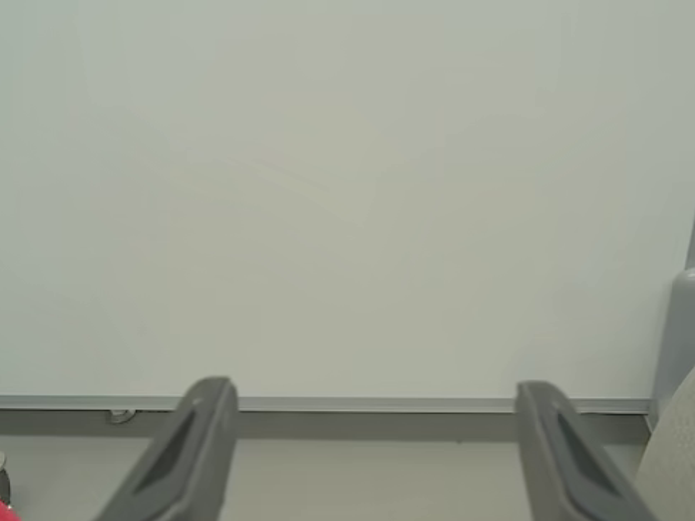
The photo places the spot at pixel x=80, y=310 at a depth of 78 cm.
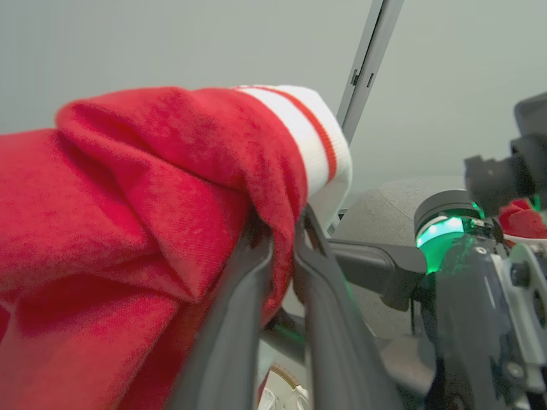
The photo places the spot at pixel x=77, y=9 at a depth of 46 cm.
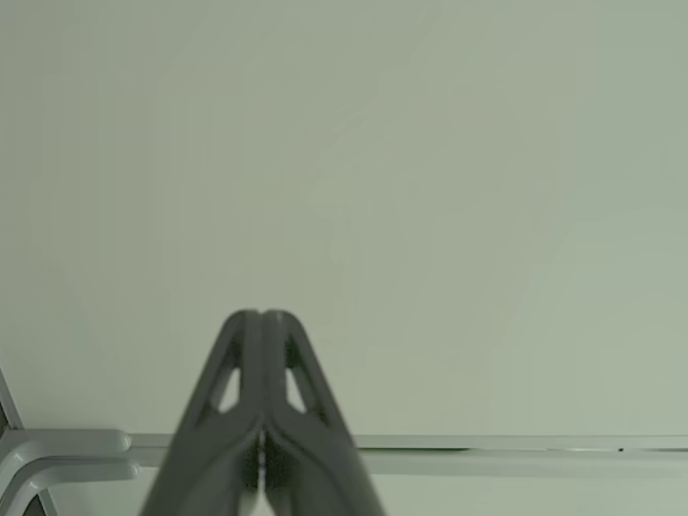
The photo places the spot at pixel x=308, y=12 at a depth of 60 cm.
